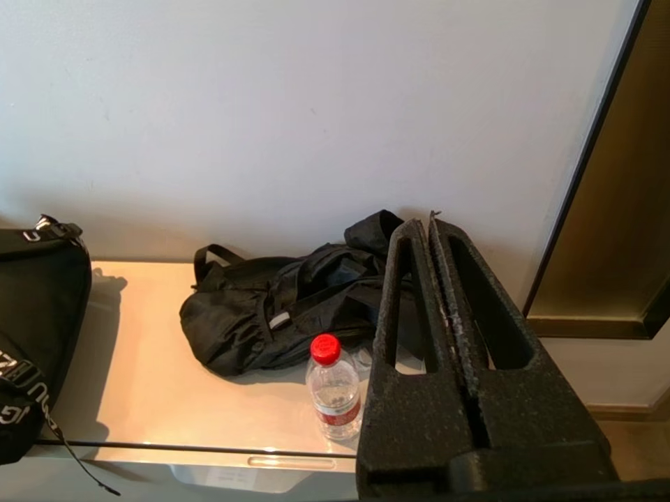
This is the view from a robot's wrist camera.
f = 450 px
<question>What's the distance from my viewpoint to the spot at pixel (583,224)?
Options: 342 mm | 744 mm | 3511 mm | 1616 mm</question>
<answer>744 mm</answer>
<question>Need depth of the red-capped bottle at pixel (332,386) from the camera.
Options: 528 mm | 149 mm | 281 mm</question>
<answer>528 mm</answer>
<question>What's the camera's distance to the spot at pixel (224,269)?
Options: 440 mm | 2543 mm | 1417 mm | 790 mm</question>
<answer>790 mm</answer>
